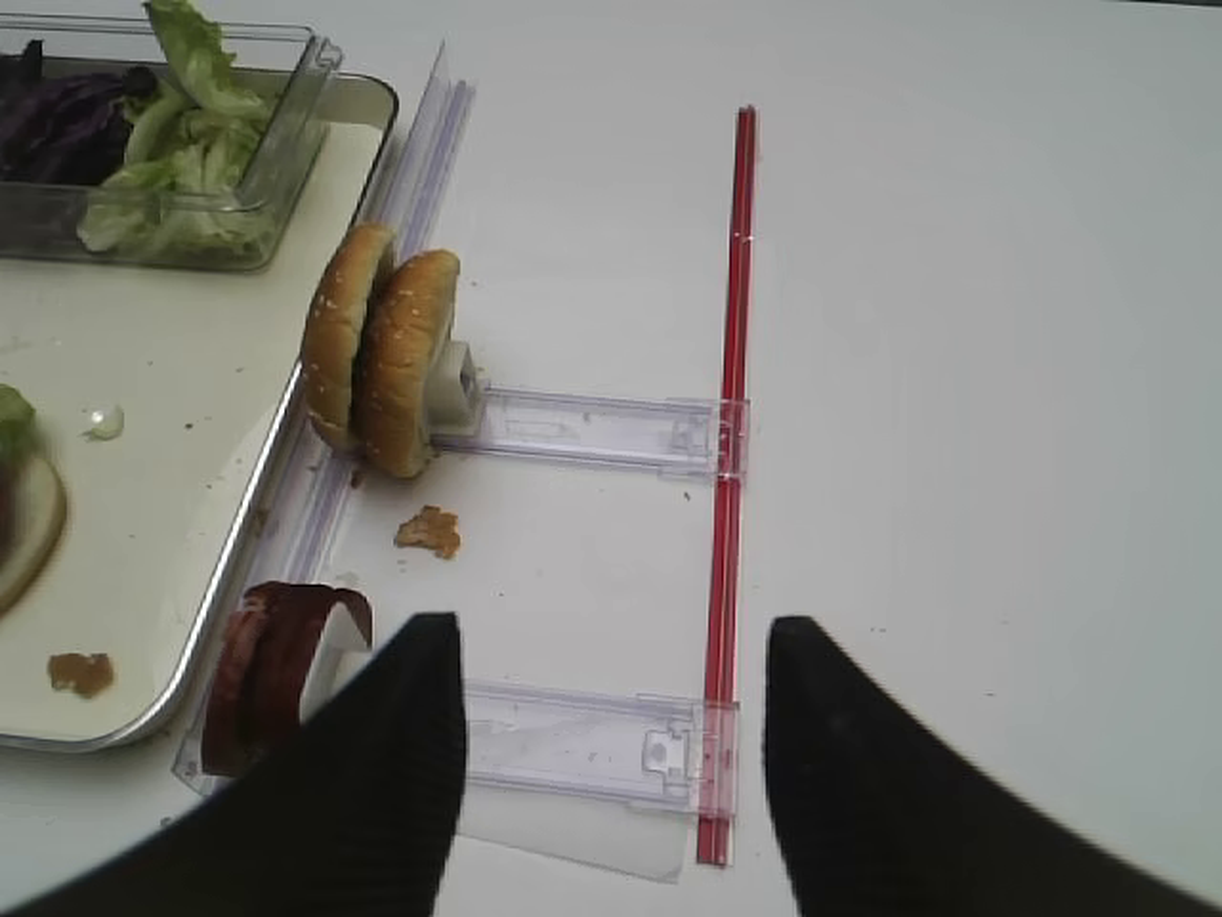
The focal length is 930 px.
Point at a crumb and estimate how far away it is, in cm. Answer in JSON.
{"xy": [430, 530], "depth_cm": 37.4}
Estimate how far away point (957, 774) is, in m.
0.080
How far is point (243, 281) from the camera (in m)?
0.451
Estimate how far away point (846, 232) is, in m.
0.473
